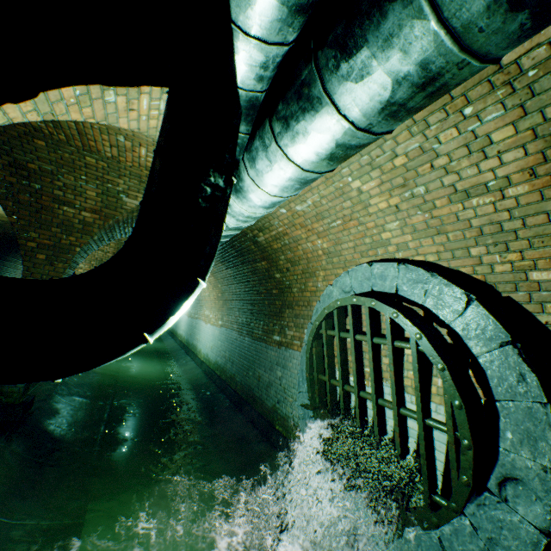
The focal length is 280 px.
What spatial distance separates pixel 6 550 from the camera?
2.76 metres

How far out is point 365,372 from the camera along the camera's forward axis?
3979 mm

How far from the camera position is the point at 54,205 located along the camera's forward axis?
479 cm

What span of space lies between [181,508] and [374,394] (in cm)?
331

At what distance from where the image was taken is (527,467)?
207cm

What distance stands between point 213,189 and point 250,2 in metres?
1.01

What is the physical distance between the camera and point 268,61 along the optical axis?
1.56m

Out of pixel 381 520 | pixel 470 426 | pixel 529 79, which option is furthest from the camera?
pixel 381 520

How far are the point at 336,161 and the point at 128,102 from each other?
1.92 m

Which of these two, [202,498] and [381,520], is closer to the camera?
[381,520]

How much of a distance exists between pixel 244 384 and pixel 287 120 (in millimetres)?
7288

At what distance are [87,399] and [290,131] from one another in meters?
8.30

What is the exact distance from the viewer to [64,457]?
4.46 meters

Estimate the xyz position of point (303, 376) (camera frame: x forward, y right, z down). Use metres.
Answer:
(4.82, 0.49, 1.77)

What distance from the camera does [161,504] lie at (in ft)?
13.2

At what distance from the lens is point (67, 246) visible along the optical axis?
16.9 feet

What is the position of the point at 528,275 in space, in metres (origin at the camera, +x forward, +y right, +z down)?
(2.36, 2.16, 0.00)

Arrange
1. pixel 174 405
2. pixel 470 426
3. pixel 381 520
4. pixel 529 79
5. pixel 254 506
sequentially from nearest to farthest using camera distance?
pixel 529 79 → pixel 470 426 → pixel 381 520 → pixel 254 506 → pixel 174 405

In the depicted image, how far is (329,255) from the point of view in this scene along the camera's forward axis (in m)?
4.51

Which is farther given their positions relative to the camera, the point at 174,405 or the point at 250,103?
the point at 174,405

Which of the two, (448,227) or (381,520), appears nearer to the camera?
(448,227)

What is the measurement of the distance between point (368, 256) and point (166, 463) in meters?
5.14

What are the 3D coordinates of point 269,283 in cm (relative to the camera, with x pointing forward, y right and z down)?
(683, -14, 20)
